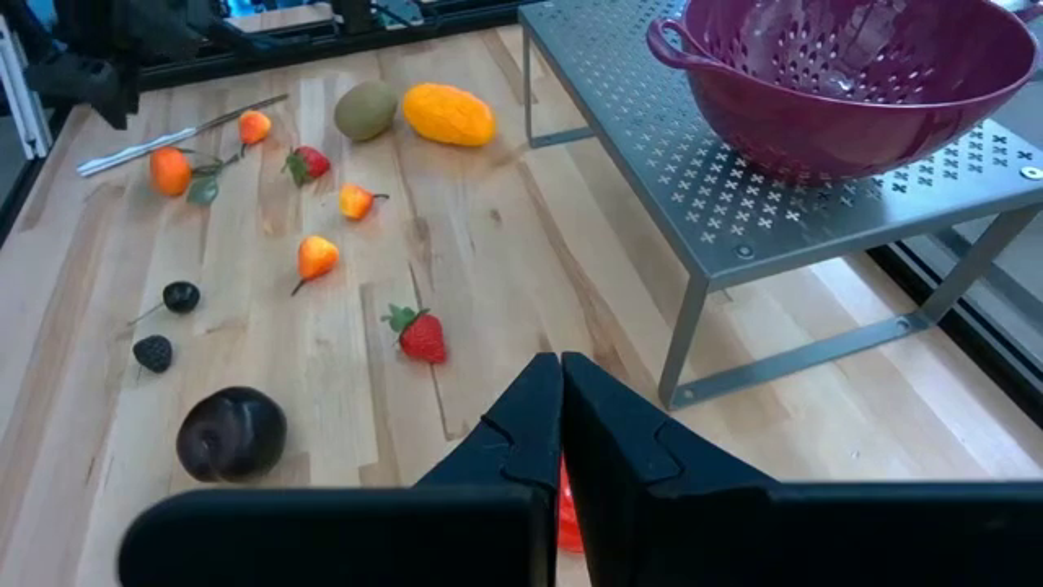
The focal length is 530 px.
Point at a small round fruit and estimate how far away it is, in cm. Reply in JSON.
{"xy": [364, 113], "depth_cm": 54.0}
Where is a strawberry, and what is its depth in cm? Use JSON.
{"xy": [418, 326], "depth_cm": 37.7}
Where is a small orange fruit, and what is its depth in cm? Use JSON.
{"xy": [168, 162], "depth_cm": 49.8}
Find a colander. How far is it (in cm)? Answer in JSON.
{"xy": [841, 83], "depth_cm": 30.3}
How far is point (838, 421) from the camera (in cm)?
34.0
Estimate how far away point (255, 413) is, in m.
0.315
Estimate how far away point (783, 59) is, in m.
0.303
